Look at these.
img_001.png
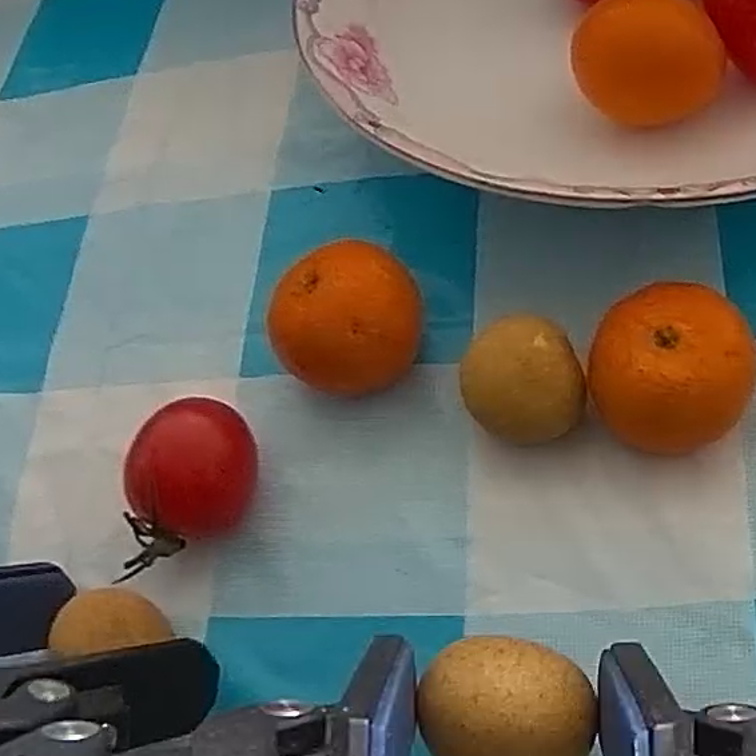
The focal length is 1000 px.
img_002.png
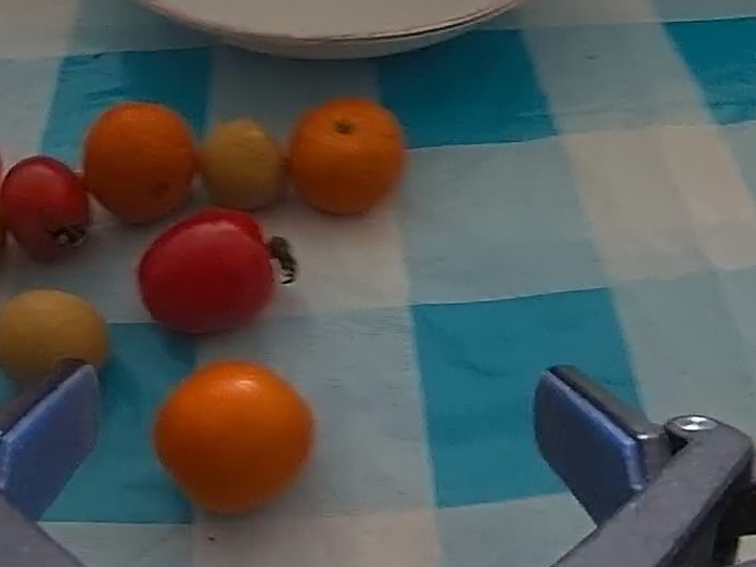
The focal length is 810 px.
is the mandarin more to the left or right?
Left

